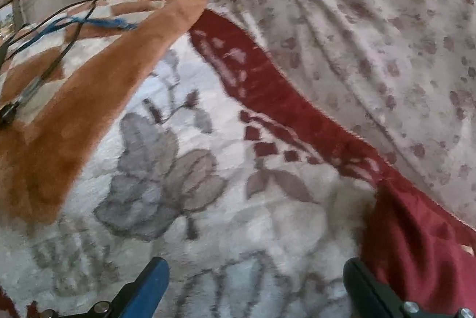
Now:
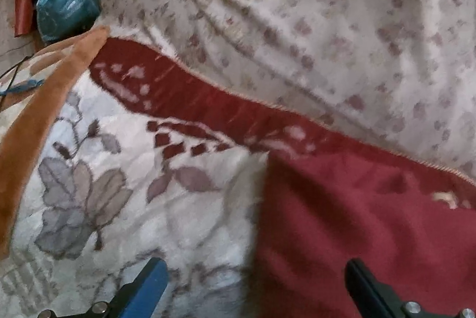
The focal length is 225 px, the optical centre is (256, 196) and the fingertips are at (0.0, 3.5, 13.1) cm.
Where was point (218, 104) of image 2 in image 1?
[305, 114]
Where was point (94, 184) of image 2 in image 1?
[178, 160]
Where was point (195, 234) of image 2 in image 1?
[304, 243]
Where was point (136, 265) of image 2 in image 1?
[240, 265]
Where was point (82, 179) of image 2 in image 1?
[167, 150]
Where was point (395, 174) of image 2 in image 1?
[441, 222]
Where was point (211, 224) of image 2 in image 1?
[318, 236]
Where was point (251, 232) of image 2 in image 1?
[358, 252]
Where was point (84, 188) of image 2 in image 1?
[166, 161]
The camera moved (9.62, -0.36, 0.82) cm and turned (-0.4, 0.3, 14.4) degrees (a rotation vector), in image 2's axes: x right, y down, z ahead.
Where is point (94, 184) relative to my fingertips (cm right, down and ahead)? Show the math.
Same point in image 1: (178, 160)
Lens distortion: too large to triangulate
Depth ≈ 20.5 cm
Right of the camera ≈ -18.2 cm
Down from the camera ≈ -1.3 cm
Offset = (right, down, depth) - fingertips = (-18.2, -1.3, 20.5) - (0.0, 3.5, 13.1) = (-18.2, -4.8, 7.4) cm
Between the fingers? no
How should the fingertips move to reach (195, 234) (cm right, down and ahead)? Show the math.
Same point in image 1: (304, 243)
Lens distortion: small
Corrected for the turn = (304, 243) rotated by (0.4, -0.3, -14.4) degrees = (313, 228)
Disparity in x = 313 - 195 = 118 px
Pixels from centre = 313 - 256 = 57 px
Depth = (focal length · move right - pixels from centre · move ahead) / disparity = (225 · 9.62 - 57 · 0.82) / 118 = (2164.5 - 46.74) / 118 = 2117.76 / 118 = 17.9 cm
Right of the camera ≈ -5.0 cm
Down from the camera ≈ 3.2 cm
Offset = (right, down, depth) - fingertips = (-5.0, 3.2, 17.9) - (0.0, 3.5, 13.1) = (-5.0, -0.3, 4.8) cm
Between the fingers? no
